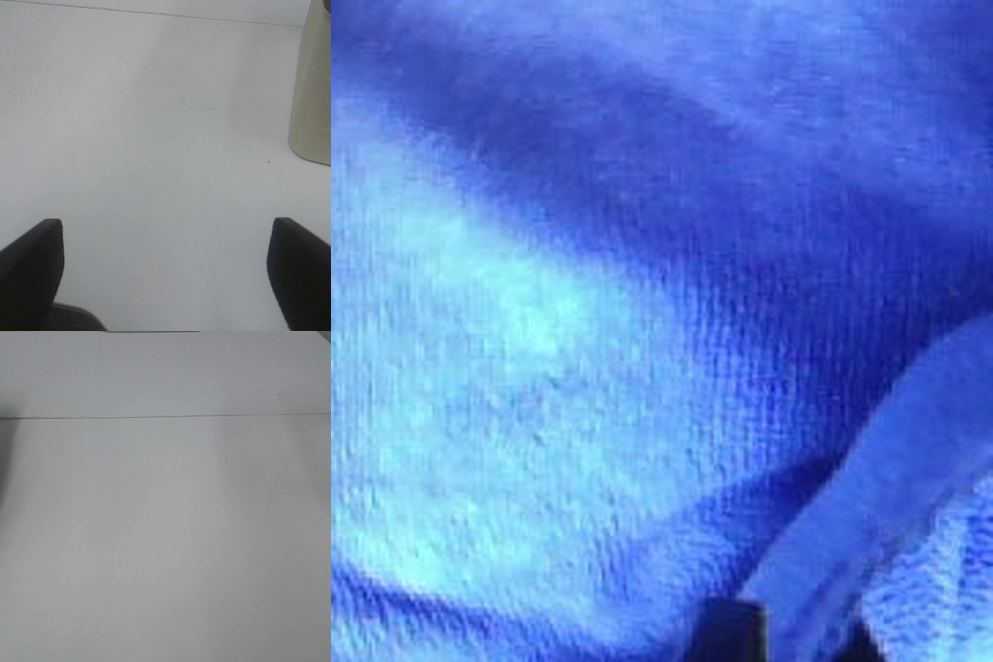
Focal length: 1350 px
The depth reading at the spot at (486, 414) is 160mm.
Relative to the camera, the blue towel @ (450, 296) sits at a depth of 154mm.
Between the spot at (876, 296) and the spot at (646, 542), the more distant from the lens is the spot at (646, 542).
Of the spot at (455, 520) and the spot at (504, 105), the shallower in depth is the spot at (504, 105).
